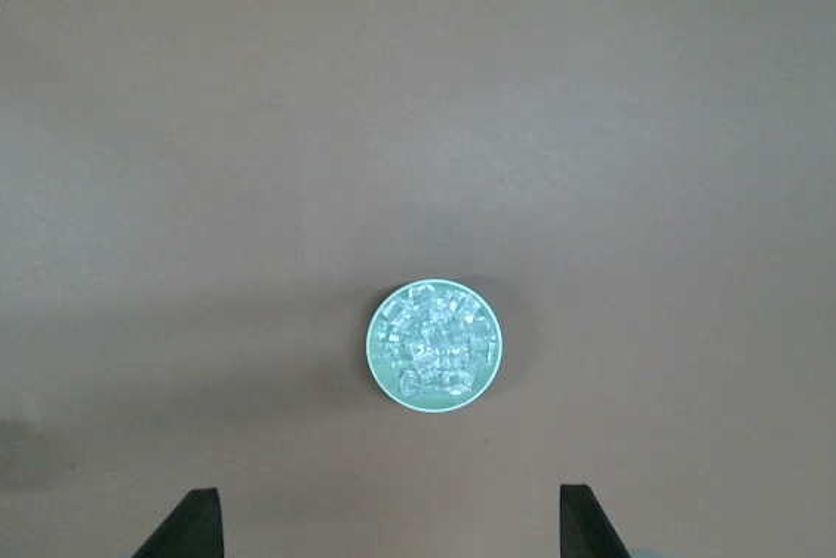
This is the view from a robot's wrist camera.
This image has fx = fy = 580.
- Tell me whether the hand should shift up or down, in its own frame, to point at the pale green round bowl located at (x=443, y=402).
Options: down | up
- down
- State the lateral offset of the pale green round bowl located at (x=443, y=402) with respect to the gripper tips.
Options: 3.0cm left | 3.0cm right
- 3.0cm right
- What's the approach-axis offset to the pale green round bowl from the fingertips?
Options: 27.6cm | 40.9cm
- 40.9cm
